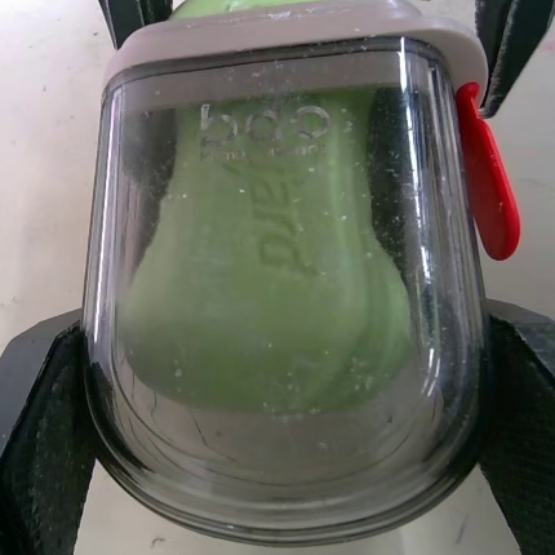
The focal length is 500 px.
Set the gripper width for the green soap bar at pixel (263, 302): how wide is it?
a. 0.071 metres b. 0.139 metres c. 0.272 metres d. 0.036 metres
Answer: d
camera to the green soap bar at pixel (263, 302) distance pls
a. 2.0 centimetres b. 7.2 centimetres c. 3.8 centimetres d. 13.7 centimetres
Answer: b
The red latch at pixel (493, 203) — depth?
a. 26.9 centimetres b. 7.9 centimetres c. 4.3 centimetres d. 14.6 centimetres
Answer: b
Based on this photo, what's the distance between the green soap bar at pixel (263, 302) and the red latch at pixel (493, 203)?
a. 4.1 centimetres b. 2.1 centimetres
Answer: a
